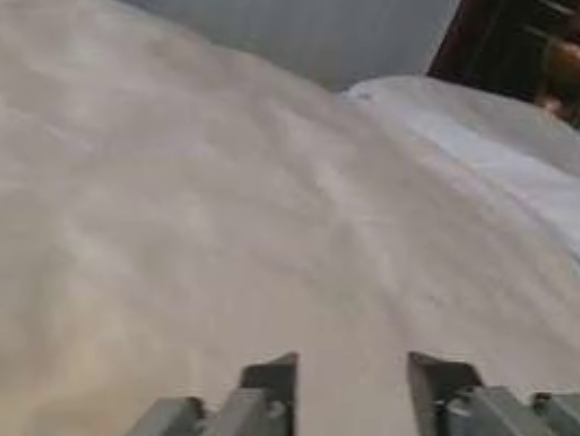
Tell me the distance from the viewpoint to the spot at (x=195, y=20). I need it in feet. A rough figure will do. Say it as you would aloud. eleven feet
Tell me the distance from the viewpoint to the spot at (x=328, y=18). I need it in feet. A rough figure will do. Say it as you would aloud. twelve feet
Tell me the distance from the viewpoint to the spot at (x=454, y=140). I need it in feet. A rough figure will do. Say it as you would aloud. five feet
